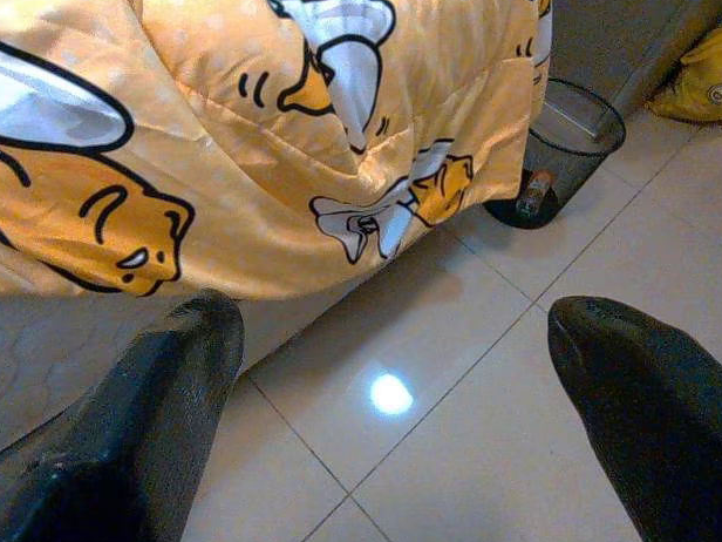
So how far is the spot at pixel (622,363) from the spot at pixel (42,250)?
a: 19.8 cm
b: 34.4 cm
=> b: 34.4 cm
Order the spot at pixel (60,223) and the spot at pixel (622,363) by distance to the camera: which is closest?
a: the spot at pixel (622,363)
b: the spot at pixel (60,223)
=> a: the spot at pixel (622,363)
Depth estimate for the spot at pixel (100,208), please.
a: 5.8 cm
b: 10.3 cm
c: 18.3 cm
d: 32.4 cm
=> d: 32.4 cm
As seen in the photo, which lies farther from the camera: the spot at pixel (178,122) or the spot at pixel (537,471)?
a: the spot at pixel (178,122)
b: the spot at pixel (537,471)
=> b: the spot at pixel (537,471)
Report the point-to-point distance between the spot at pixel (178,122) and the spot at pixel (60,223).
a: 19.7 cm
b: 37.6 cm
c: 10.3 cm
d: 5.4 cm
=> c: 10.3 cm
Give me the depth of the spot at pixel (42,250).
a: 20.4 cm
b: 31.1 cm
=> b: 31.1 cm
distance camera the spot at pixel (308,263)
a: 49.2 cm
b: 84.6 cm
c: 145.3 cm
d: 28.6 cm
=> a: 49.2 cm
